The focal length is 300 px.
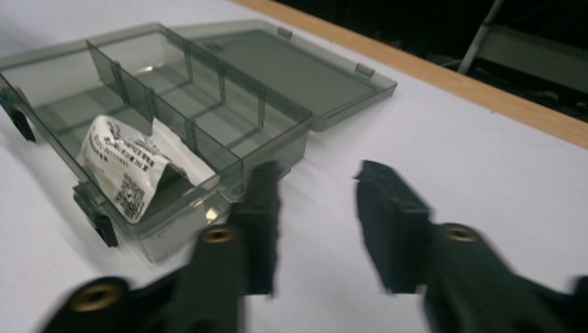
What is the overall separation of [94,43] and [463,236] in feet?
0.991

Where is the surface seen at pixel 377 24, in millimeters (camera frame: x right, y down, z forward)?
(519, -875, 1849)

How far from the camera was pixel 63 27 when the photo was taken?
13.68 inches

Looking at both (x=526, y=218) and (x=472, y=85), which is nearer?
(x=526, y=218)

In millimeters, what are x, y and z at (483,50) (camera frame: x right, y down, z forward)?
(870, -531, 1372)

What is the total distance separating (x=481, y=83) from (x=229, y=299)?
434 mm

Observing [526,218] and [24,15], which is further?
[24,15]

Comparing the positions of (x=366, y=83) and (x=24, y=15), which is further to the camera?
(x=24, y=15)

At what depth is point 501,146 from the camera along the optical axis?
26.5 cm

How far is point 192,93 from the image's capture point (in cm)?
27.8

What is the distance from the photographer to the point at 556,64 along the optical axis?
1255 mm

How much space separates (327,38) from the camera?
438 millimetres

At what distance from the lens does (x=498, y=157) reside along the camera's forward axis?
0.254 meters

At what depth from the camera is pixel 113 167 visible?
17.3 centimetres

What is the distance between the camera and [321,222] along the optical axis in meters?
0.194

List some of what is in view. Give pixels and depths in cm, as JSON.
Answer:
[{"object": "upright dividers", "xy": [175, 115], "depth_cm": 19.9}]

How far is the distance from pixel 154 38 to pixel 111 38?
38 mm

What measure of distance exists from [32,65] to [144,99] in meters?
0.093
